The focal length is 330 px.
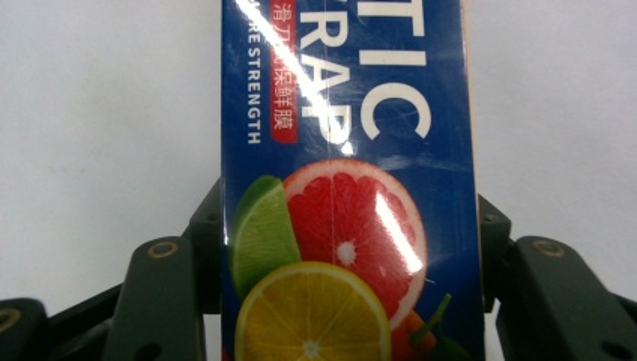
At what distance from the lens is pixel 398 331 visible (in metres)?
0.066

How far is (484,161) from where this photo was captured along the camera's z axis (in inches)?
4.95

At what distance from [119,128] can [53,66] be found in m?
0.036

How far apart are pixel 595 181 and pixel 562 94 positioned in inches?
1.43

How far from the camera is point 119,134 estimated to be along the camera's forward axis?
12.4cm

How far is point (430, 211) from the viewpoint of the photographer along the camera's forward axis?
70mm

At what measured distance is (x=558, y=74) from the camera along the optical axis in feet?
0.420

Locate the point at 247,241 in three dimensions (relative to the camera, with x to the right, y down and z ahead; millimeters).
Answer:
(-15, 13, 68)

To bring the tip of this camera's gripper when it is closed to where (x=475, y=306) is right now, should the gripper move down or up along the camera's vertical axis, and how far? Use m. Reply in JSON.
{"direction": "down", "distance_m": 0.020}

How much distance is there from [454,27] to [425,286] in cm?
5.8

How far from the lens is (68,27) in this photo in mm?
126

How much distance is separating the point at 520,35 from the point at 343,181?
112mm

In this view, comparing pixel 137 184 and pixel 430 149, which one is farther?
pixel 137 184

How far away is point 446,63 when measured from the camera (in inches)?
2.89

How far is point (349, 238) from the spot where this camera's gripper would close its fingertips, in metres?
0.044

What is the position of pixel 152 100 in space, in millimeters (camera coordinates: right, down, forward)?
(-64, -31, 125)

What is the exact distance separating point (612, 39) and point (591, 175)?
2.16 inches

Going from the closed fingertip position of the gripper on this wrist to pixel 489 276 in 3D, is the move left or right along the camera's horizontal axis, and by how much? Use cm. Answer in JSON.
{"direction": "right", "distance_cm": 3.2}

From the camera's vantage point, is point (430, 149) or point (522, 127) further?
point (522, 127)

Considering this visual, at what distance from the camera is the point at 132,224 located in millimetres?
122

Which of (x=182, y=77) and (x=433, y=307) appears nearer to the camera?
(x=433, y=307)

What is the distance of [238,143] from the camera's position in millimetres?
70

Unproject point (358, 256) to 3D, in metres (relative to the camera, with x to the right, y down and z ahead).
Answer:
(0.008, 0.016, 0.068)

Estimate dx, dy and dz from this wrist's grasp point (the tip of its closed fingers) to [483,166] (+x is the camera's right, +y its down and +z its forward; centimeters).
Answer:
(5.5, -1.2, 1.3)

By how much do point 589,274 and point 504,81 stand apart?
0.290ft
